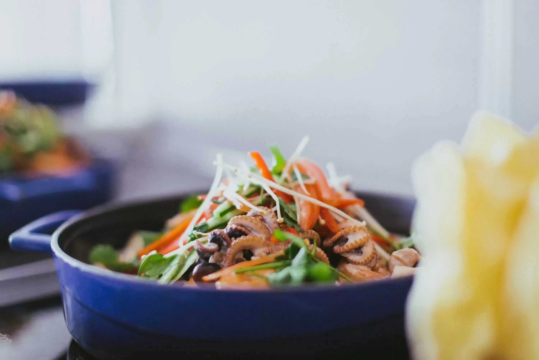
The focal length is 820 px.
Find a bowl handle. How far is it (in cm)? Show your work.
Location: (40, 232)
Endpoints: (12, 248), (77, 210)
Size in pixels = sqrt((77 - 12)**2 + (248 - 210)**2) = 75 px
True size ~ 5.6 cm
Depth = focal length * true size / size in pixels = 820 * 5.6 / 75 = 61.2 cm
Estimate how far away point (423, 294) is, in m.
0.395
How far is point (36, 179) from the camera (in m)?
0.860
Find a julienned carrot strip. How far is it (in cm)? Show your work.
Location: (242, 266)
Endpoints: (202, 279), (284, 252)
Size in pixels = sqrt((284 - 202)**2 + (279 - 252)**2) = 86 px
True size ~ 5.4 cm
Depth = focal length * true size / size in pixels = 820 * 5.4 / 86 = 51.5 cm
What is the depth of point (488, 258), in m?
0.400
